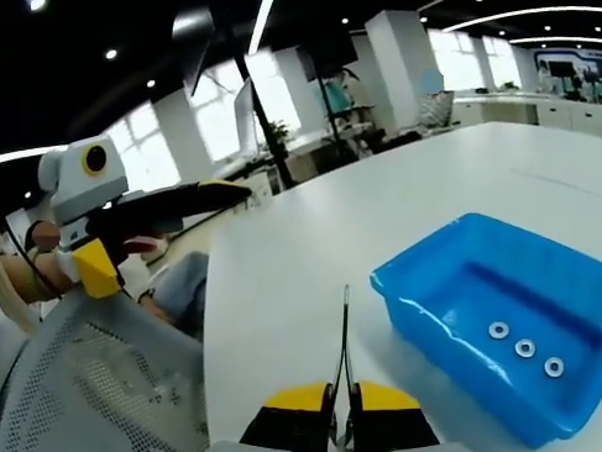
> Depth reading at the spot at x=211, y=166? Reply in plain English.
Looking through the camera, the spot at x=211, y=166 is about 157.6 inches away.
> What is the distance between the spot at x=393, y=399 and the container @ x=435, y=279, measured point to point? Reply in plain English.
Measured point to point, the spot at x=393, y=399 and the container @ x=435, y=279 are 5.8 inches apart.
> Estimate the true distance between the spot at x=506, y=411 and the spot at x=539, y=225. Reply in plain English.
The spot at x=506, y=411 and the spot at x=539, y=225 are 9.6 inches apart.
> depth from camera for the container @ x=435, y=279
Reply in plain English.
The distance between the lens and the container @ x=435, y=279 is 7.7 inches.
